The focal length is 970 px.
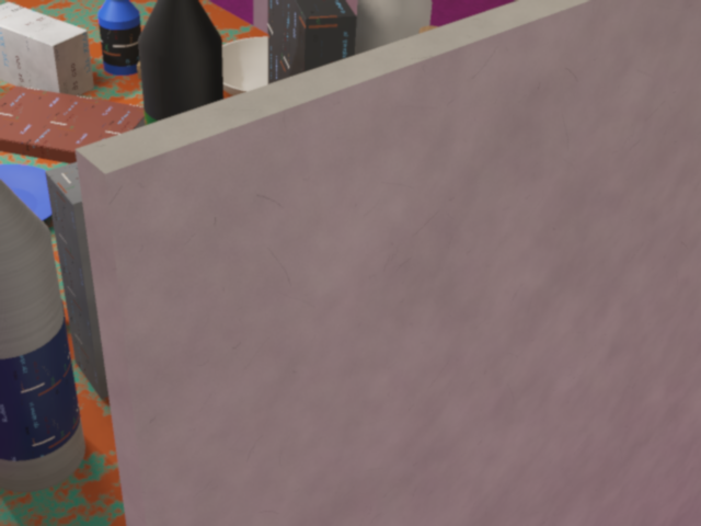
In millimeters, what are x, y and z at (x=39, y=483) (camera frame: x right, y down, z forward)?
(-266, 189, 829)

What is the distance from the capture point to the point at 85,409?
0.912 metres

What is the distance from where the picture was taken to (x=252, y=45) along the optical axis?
4.880ft

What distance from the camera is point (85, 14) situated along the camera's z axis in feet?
5.347

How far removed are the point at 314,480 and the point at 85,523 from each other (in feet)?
1.224

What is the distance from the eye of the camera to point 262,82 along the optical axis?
1.457 metres

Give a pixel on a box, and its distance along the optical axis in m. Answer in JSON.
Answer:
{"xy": [43, 53], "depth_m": 1.342}

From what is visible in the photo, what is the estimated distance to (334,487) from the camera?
1.742ft

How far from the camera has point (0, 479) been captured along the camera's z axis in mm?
826

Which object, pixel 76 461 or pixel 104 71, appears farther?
pixel 104 71

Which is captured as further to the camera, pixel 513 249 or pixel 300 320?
pixel 513 249

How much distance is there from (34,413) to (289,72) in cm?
47.6

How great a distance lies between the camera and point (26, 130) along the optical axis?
127.7 cm

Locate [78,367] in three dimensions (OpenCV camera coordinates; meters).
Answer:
(-0.269, 0.103, 0.956)

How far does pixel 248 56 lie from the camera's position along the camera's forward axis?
1.483 meters

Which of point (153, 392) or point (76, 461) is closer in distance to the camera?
point (153, 392)

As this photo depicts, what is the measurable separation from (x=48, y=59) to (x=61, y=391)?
27.34 inches

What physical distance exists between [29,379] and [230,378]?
1.299 feet
